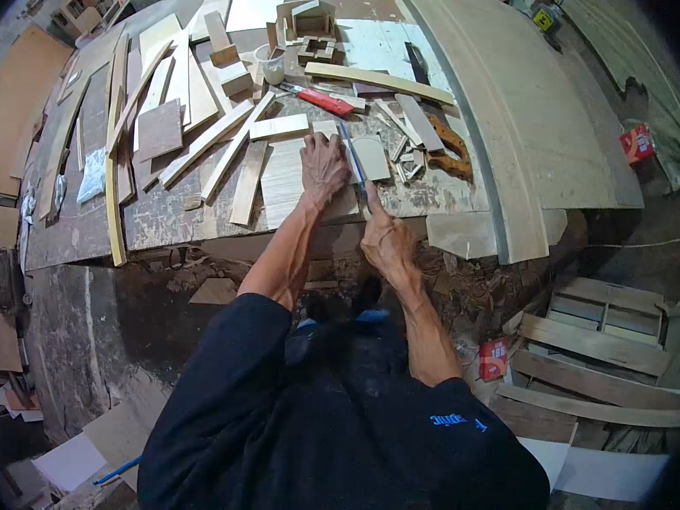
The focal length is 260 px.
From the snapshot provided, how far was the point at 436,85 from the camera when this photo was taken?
1.871 feet

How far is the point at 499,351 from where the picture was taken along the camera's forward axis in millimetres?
1287

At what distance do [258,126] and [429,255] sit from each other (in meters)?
1.165

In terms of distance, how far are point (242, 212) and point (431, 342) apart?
403mm

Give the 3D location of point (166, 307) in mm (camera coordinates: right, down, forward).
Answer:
(-1016, 317, 1271)

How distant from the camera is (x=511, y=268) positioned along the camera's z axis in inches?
55.60

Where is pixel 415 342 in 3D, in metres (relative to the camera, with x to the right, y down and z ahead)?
(0.112, 0.128, 0.360)

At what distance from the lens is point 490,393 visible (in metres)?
1.378

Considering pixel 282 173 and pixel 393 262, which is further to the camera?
pixel 282 173

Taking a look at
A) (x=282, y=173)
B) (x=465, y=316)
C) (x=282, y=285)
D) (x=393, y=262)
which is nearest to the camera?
(x=282, y=285)

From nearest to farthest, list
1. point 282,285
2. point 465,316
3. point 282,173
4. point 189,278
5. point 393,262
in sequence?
point 282,285, point 393,262, point 282,173, point 189,278, point 465,316

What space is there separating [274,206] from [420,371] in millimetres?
379

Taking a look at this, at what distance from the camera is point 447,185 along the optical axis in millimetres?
532

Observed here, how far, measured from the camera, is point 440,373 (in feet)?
1.094

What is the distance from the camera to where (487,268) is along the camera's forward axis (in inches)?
55.90

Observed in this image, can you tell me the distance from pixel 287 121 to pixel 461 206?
0.414m

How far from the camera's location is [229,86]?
48.4cm

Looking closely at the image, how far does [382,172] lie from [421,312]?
0.933ft

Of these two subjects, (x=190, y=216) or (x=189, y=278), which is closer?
(x=190, y=216)

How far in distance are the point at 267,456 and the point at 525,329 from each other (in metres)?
1.703

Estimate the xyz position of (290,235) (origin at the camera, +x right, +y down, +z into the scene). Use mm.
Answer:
(-67, -26, 346)

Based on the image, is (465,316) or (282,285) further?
(465,316)

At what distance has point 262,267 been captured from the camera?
12.07 inches
